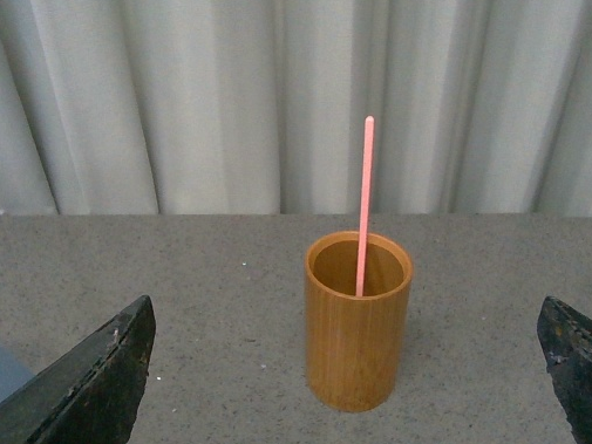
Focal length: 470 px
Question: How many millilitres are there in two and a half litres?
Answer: There are 2,500 millilitres in two and a half litres.

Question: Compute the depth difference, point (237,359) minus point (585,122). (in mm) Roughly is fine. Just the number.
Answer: -163

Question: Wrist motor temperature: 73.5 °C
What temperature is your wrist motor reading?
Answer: 73.5 °C

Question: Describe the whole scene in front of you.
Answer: A brown cylindrical cup stands on a speckled grey surface with a thin pink stick poking up out of it. Pale grey pleated curtains hang behind, and part of a blue-grey object shows at the left edge. Dark gripper fingers are visible on both sides.

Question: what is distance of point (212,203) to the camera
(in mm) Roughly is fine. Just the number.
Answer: 649

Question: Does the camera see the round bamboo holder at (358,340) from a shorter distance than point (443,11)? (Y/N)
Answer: Y.

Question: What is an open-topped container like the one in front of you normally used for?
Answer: Holding drinks or small items

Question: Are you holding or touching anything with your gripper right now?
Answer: No, my gripper is open and isn't holding or touching anything.

